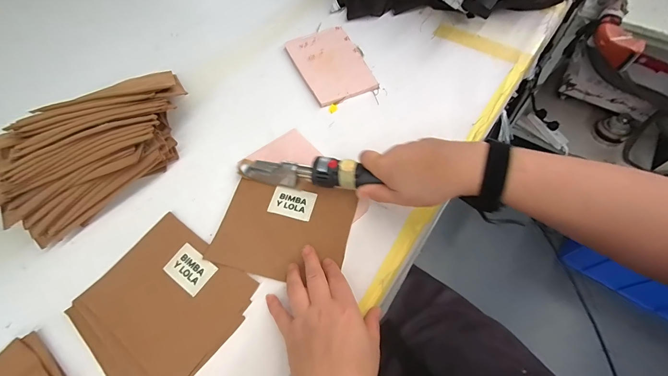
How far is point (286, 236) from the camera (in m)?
0.39
